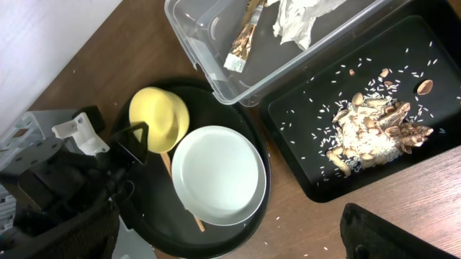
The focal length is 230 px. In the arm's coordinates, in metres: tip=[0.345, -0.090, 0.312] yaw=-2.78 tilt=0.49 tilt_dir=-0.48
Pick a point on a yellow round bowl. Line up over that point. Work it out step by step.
Yellow round bowl: pixel (157, 106)
Going straight down, the gripper lands at: (292, 137)
Offset right in the image ~ -0.252 m
Offset up in the image ~ 0.051 m
Image right, in the arm's axes = (cos(yaw), sin(yaw)) = (cos(-2.78), sin(-2.78)) = (-0.935, -0.354)
Image up, in the arm's axes = (-sin(yaw), cos(yaw)) = (0.354, -0.935)
Move = offset right * image right + offset up * image up = -0.252 * (-0.935, -0.354) + 0.051 * (0.354, -0.935) = (0.254, 0.042) m
New position = tip + move = (0.345, -0.090) + (0.254, 0.042) = (0.599, -0.048) m
Length of the move = sqrt(0.254**2 + 0.042**2) = 0.257 m
Lined up already (within 0.02 m)? 0.257 >= 0.02, so no
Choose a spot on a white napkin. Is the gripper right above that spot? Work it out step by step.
White napkin: pixel (300, 11)
Going straight down, the gripper lands at: (292, 137)
Offset right in the image ~ 0.009 m
Offset up in the image ~ 0.194 m
Image right, in the arm's axes = (cos(yaw), sin(yaw)) = (cos(-2.78), sin(-2.78)) = (-0.935, -0.354)
Image up, in the arm's axes = (-sin(yaw), cos(yaw)) = (0.354, -0.935)
Move = offset right * image right + offset up * image up = 0.009 * (-0.935, -0.354) + 0.194 * (0.354, -0.935) = (0.060, -0.185) m
New position = tip + move = (0.345, -0.090) + (0.060, -0.185) = (0.405, -0.275) m
Length of the move = sqrt(0.060**2 + (-0.185)**2) = 0.194 m
Lined up (within 0.02 m)? 0.194 >= 0.02, so no
